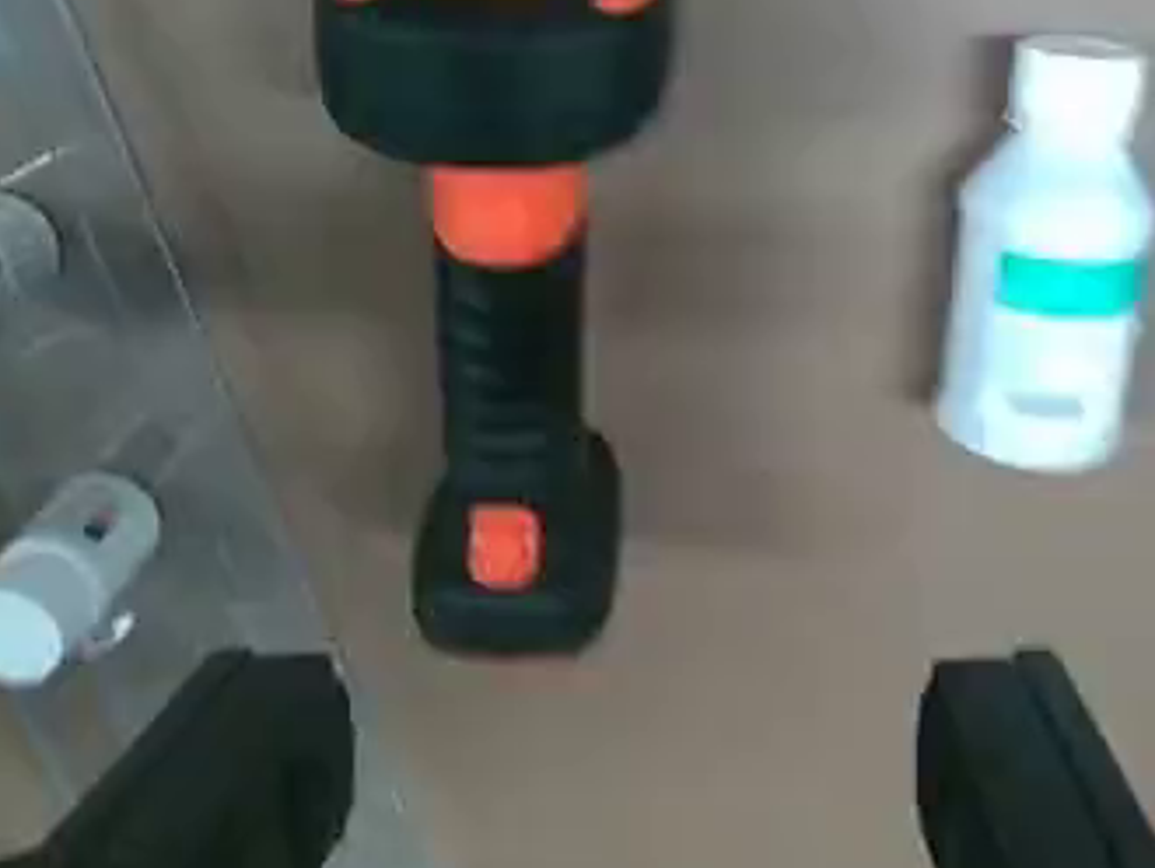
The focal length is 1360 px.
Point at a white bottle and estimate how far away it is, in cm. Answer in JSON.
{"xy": [1058, 218], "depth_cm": 31.1}
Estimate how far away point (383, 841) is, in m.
0.43
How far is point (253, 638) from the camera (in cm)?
40.2
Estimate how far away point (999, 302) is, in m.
0.32
